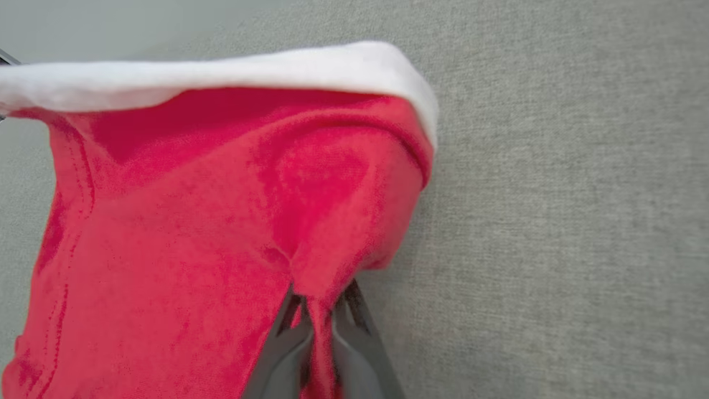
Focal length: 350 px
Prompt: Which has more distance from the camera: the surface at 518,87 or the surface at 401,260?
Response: the surface at 518,87

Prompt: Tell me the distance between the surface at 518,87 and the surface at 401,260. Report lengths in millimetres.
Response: around 85 millimeters

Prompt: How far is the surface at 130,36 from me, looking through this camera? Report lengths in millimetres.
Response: around 729 millimeters

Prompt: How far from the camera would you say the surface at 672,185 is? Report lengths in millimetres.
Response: around 117 millimeters

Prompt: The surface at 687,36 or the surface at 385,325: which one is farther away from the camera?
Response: the surface at 687,36

